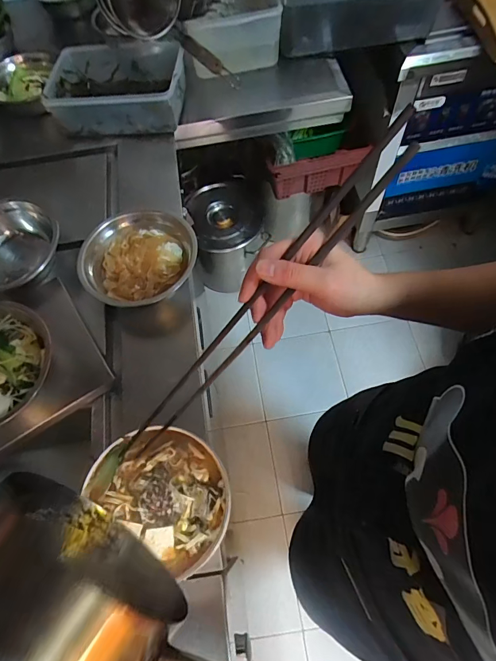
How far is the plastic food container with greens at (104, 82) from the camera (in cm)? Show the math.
Opposite edges: (42, 93), (185, 86)
True span ~ 30.0 cm
Span in the image = sqrt((185 - 42)**2 + (93 - 86)**2) = 143 px
Focal length ~ 390 px
Distance = focal length * true span / span in the image = 390 * 30.0 / 143 = 81.8 cm
